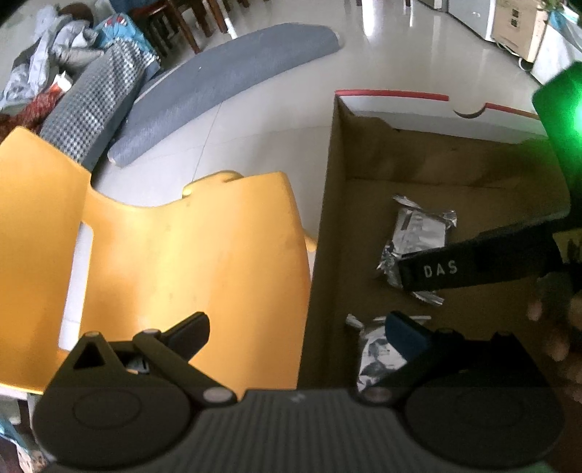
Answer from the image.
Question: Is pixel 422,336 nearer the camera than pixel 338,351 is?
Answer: yes

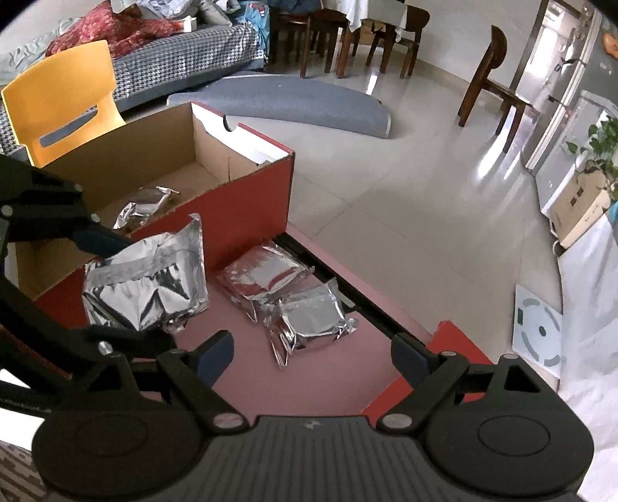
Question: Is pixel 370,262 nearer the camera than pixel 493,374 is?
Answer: no

